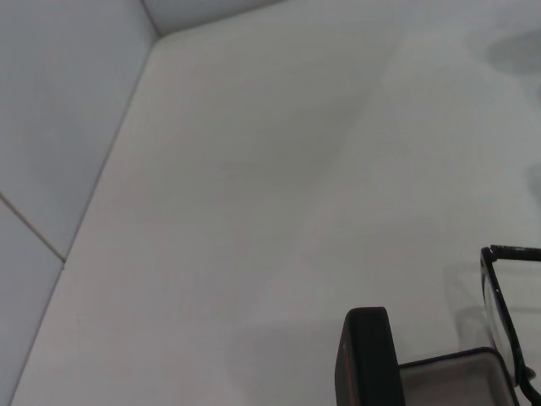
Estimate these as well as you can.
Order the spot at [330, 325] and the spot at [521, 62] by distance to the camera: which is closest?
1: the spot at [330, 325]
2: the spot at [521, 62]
1
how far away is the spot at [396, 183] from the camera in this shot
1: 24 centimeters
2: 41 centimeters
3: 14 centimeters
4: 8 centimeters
2
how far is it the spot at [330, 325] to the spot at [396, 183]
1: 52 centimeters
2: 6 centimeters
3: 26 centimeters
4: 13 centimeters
4
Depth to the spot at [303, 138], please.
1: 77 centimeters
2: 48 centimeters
2
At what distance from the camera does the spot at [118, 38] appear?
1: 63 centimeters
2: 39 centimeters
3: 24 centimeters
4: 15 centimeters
1
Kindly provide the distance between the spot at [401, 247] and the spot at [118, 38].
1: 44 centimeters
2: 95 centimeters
1
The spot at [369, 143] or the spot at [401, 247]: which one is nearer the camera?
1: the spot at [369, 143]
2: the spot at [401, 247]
2
